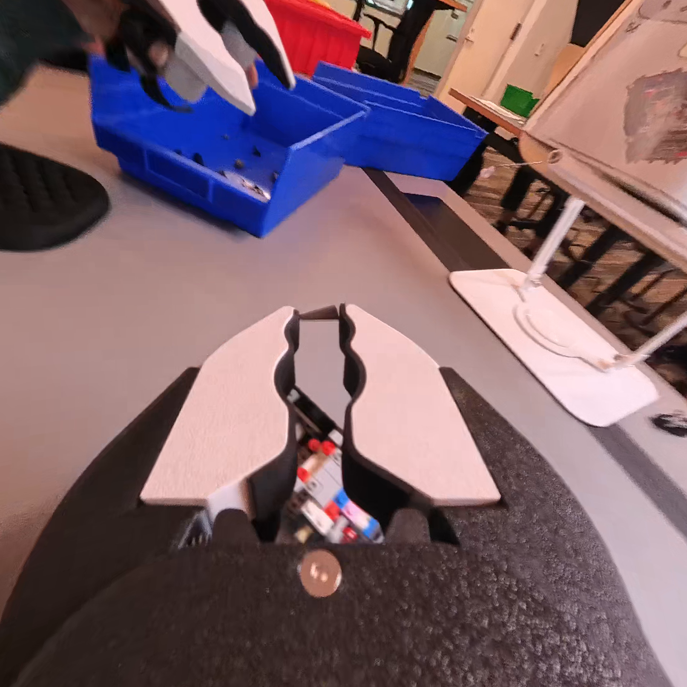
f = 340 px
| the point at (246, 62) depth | 25 cm |
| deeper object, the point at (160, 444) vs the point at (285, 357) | the point at (285, 357) |
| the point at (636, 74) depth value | 30 cm |
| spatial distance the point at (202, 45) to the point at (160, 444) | 25 cm |
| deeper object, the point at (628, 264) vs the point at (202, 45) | the point at (628, 264) |
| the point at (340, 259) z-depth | 40 cm |
